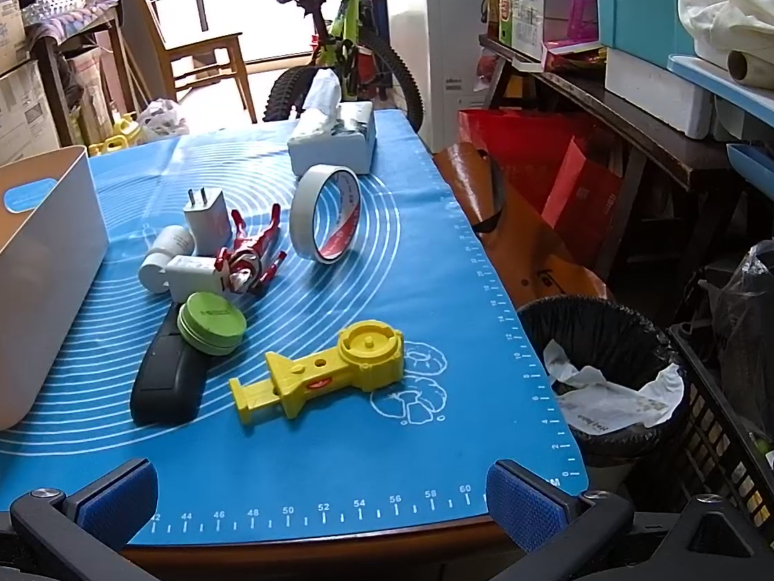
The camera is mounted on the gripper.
If the bicycle is dragged toward the black liner, which side of the bicycle leads, left or right? right
For an observer opposite the camera and looking at it, does the bicycle appear to the left of the black remote? yes
Which fits the blank to make this true, closer to or farther from: 'the black remote is ___ the camera than the bicycle'? closer to
Were the black liner exchanged with an item placed at the very middle of the picture, in which direction, right or left, would the black liner be carried? left
